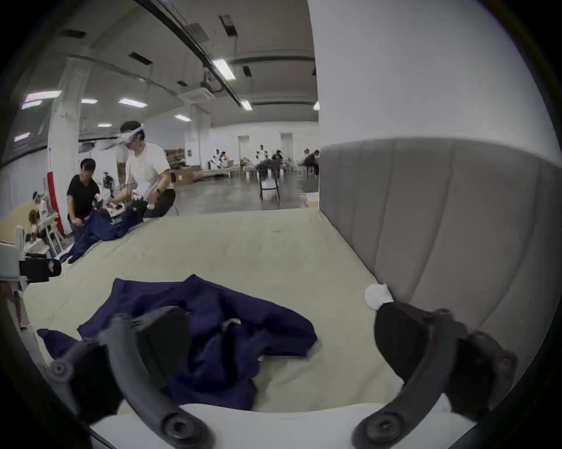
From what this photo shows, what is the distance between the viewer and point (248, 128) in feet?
25.824

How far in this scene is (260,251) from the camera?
0.580 metres

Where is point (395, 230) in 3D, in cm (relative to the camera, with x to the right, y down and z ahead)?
(26.3, 1.3, 32.7)

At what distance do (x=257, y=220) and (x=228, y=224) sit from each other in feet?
0.507

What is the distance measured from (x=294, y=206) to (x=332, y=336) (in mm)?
2578

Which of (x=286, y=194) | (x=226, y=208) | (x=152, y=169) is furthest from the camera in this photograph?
(x=286, y=194)

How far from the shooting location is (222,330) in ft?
0.832

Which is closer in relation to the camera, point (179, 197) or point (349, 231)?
point (349, 231)

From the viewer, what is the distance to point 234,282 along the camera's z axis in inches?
17.03

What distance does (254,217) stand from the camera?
0.914 metres

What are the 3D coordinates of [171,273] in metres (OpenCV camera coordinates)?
(-0.355, 0.159, 0.451)

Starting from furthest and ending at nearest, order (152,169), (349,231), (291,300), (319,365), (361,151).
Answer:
(152,169) → (349,231) → (361,151) → (291,300) → (319,365)

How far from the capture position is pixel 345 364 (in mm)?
210

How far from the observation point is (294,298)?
0.376 meters

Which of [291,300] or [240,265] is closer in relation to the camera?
[291,300]

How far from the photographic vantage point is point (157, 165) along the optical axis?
1083mm

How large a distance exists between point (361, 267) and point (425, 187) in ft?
1.041

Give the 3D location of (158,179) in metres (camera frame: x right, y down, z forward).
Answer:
(-1.048, -0.385, 1.142)

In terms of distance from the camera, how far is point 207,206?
3041mm

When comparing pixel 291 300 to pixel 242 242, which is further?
pixel 242 242

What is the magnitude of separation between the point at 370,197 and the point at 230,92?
7.185 m

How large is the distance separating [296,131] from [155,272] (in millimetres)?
9321

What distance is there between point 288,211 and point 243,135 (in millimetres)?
8696
